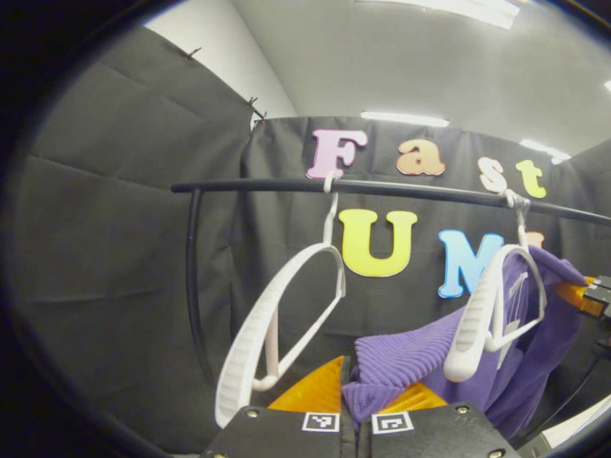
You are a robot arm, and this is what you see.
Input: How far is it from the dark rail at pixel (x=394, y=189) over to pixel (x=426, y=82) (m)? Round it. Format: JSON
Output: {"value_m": 2.35}
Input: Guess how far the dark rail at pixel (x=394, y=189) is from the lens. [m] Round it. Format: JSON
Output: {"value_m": 0.28}
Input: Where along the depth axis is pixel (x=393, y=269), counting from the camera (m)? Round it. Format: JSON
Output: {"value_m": 0.92}
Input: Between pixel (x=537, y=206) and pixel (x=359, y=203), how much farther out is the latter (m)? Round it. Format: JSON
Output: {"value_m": 0.81}
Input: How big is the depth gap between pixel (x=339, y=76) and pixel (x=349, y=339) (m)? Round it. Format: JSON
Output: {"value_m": 1.00}
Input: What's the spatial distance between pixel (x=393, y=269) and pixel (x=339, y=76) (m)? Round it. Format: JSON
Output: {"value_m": 2.19}
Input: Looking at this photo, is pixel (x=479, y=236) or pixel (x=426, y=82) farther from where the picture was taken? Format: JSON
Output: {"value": "pixel (x=426, y=82)"}
